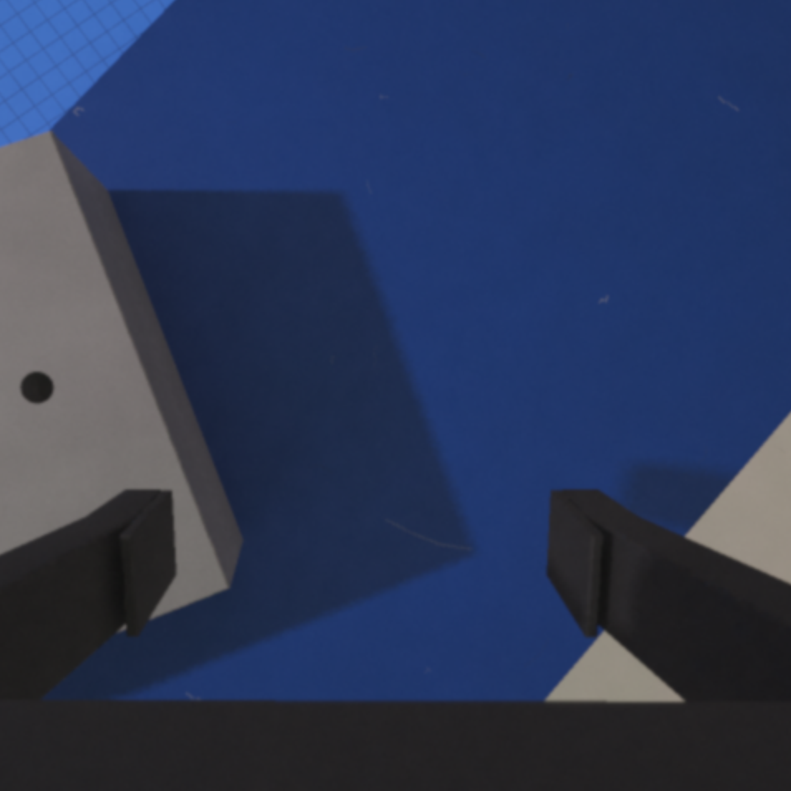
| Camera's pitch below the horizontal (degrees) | 81 |
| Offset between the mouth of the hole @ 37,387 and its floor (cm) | 1.5 |
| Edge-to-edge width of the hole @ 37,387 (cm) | 1.0 |
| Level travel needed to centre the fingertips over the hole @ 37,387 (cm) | 9.9 |
